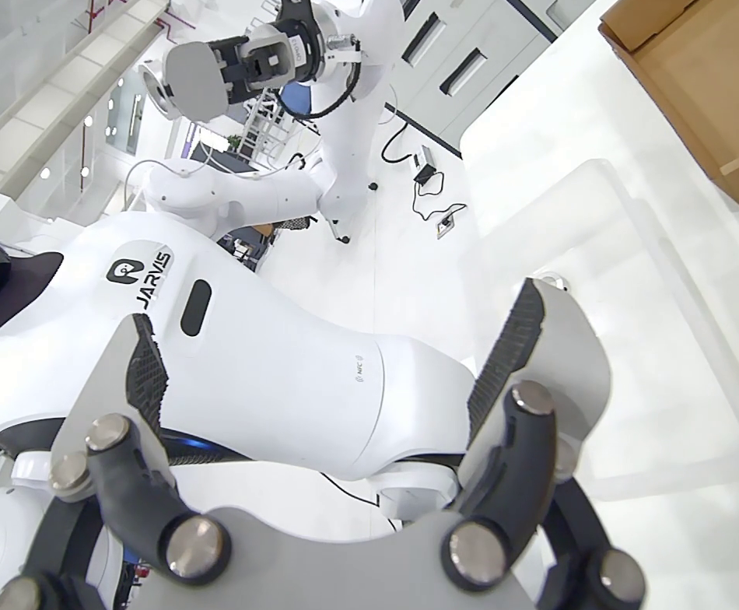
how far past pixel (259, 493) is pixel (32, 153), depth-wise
1.42m

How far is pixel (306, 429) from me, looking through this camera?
0.45m

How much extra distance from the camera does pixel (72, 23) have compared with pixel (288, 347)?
4.07m

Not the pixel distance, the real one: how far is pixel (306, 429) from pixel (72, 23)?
7.00m

